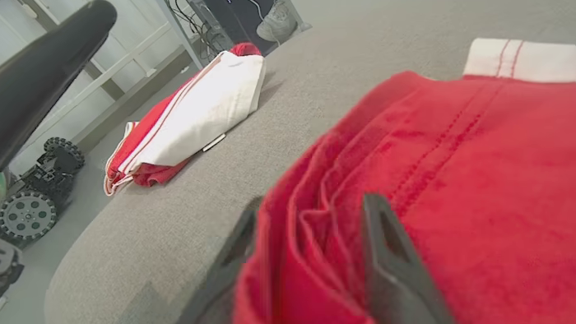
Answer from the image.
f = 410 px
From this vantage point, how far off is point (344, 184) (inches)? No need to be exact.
5 in
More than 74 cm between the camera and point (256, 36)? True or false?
true
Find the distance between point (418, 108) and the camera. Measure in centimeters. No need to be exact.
14 cm
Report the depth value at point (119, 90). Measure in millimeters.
2461 mm
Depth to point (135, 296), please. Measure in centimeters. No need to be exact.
29 cm
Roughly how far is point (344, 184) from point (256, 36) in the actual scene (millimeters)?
1710 mm
